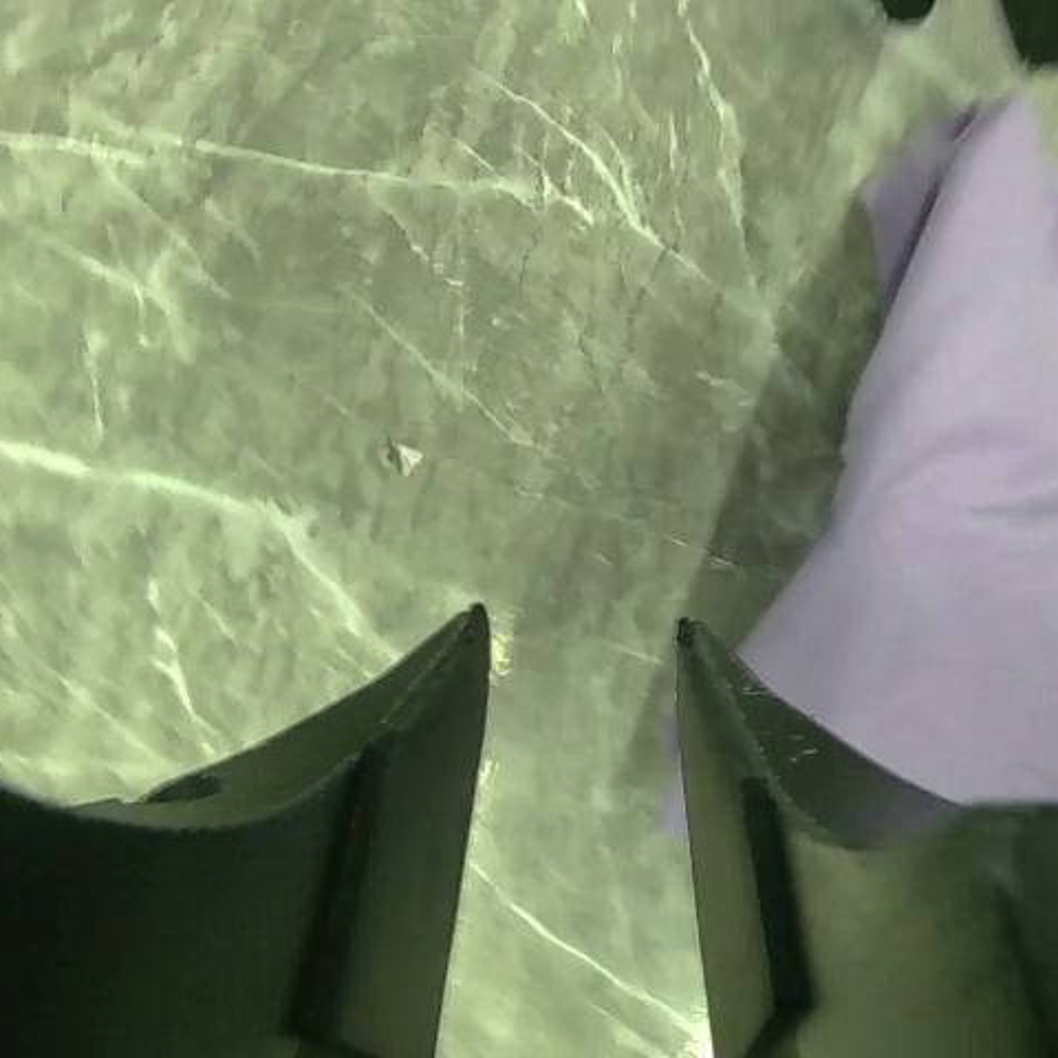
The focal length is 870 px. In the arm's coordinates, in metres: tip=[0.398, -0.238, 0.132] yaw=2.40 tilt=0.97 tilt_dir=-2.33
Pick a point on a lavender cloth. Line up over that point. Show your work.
Lavender cloth: pixel (1056, 596)
Where the gripper would land: (591, 625)
Gap right in the image ≈ 0.133 m
Gap up in the image ≈ 0.010 m
Image right, in the arm's axes = (cos(yaw), sin(yaw)) = (cos(2.40), sin(2.40)) = (-0.737, 0.675)
Image up, in the arm's axes = (-sin(yaw), cos(yaw)) = (-0.675, -0.737)
Move = gap right * image right + gap up * image up = 0.133 * (-0.737, 0.675) + 0.010 * (-0.675, -0.737) = (-0.105, 0.082) m
Target = tip + move = (0.398, -0.238) + (-0.105, 0.082) = (0.293, -0.156) m
Length of the move = sqrt((-0.105)^2 + 0.082^2) = 0.133 m
Already lined up (within 0.02 m)? 0.133 >= 0.02, so no
